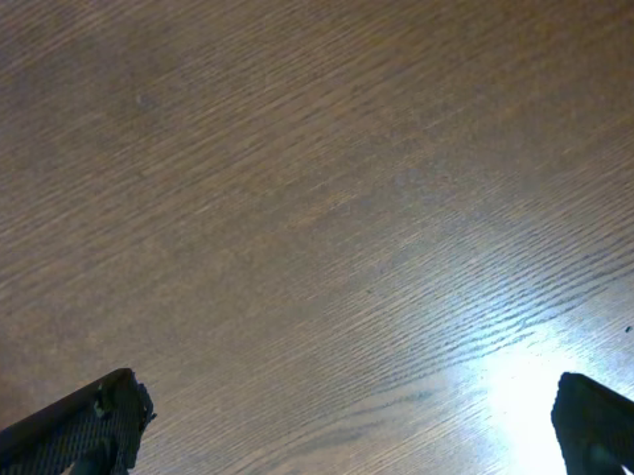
[request] Along the viewing direction, how far away is the spot at pixel column 134, row 137? Reply in plain English.
[reply] The spot at pixel column 134, row 137 sits about 236 mm away.
[request] How far apart are the spot at pixel column 16, row 387 and the spot at pixel column 147, row 131 in real space, point to point? Reply in plain English.
[reply] Estimated: 162 mm.
[request] Looking at this photo, what's the depth of the spot at pixel column 16, row 387? Reply in plain English.
[reply] Estimated at 251 mm.
[request] depth from camera for the spot at pixel column 313, row 288
Reply in plain English.
[reply] It's roughly 253 mm from the lens.
[request] How far is the spot at pixel column 369, row 243 located from the spot at pixel column 300, row 381? Reply in plain English.
[reply] Best guess: 94 mm.
[request] Quick one: depth of the spot at pixel column 272, row 228? Reply in plain English.
[reply] The spot at pixel column 272, row 228 sits about 247 mm away.
